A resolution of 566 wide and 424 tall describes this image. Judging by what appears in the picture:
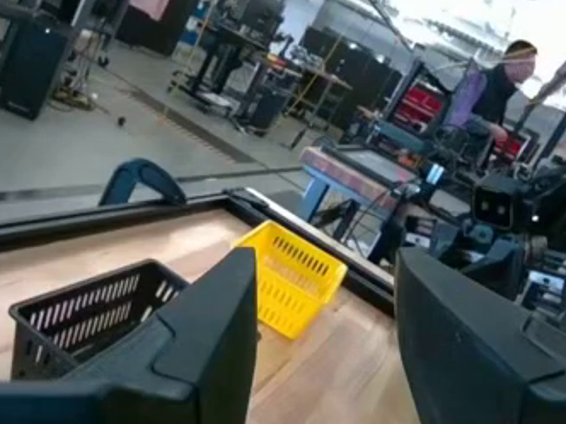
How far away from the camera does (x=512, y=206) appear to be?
0.568 m

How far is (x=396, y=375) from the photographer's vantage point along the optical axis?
60.9 centimetres

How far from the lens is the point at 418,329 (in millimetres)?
90

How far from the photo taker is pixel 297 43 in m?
5.460

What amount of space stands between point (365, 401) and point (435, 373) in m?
0.472

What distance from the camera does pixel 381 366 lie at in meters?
0.607

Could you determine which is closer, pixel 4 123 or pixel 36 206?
pixel 36 206

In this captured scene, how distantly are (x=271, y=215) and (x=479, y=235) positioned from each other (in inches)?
14.20

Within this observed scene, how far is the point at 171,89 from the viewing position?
5.832 meters

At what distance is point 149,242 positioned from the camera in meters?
0.609

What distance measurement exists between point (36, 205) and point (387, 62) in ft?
12.469

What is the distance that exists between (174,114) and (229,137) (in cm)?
56.1

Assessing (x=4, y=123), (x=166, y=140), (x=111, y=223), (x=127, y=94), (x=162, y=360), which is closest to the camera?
(x=162, y=360)

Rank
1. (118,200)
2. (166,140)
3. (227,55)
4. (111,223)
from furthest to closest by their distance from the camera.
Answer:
(227,55) > (166,140) > (118,200) > (111,223)

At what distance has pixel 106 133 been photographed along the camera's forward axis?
12.575ft

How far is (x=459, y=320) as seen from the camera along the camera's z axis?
0.076m

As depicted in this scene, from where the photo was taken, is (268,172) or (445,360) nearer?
(445,360)

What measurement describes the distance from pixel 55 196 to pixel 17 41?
4.235 feet

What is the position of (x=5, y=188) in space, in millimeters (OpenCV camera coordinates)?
(-1238, -108, 2449)

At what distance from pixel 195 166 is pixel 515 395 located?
13.699 feet

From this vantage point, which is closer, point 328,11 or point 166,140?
point 166,140

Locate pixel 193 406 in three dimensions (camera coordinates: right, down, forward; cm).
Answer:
(-0.9, 2.0, 5.7)

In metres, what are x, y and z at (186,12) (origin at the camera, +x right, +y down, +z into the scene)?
(-0.989, -2.044, 5.538)
